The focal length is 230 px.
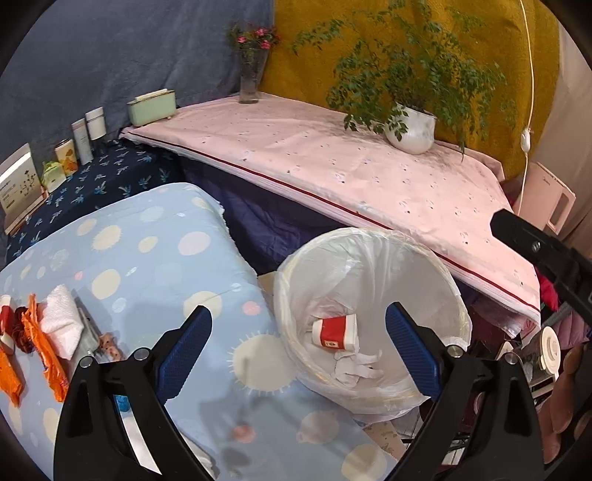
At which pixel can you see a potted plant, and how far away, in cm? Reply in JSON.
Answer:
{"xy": [410, 128], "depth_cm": 52.7}

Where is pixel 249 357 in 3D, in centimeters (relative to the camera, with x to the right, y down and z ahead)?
(-4.6, 11.5, 19.8)

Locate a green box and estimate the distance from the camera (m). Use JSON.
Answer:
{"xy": [152, 106], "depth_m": 0.613}

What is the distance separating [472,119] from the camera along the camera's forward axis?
1.528 ft

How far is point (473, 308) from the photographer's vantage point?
1.430ft

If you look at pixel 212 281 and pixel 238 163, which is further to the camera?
pixel 238 163

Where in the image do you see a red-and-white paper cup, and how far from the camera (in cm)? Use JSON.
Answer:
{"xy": [335, 330], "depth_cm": 40.9}

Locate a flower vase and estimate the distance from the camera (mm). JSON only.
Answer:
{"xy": [252, 73], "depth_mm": 846}

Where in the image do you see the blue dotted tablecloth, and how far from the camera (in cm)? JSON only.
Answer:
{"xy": [156, 259], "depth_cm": 27.3}

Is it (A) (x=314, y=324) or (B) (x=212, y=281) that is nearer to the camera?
(B) (x=212, y=281)

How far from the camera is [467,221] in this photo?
360 mm

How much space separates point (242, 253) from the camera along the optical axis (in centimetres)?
82.7

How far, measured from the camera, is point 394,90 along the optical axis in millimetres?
533

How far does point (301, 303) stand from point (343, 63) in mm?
576

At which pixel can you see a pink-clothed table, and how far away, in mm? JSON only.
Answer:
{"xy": [333, 163], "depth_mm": 458}

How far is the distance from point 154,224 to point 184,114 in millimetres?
670

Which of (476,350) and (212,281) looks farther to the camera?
(476,350)

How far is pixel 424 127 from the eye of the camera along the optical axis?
1.691 feet

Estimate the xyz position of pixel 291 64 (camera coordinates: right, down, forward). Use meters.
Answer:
(-0.025, -0.829, 0.843)

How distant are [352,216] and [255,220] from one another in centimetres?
44.3

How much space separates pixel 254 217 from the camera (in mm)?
728

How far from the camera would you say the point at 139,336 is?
192mm

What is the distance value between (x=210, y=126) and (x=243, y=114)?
0.18m
